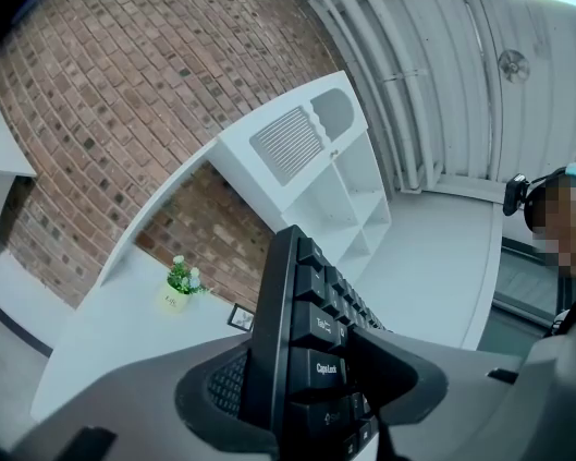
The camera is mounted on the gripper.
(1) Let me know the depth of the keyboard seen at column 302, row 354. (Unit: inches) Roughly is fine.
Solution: Approximately 3 inches.
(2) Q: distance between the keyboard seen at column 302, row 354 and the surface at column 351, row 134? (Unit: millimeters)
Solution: ~811 millimeters
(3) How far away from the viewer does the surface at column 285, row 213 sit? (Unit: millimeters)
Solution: I'd estimate 860 millimeters.
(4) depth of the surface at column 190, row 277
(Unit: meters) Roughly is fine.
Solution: It's roughly 0.51 meters from the lens.
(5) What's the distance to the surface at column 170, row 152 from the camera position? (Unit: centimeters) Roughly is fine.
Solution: 59 centimeters or so.
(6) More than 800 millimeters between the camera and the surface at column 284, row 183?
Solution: nope
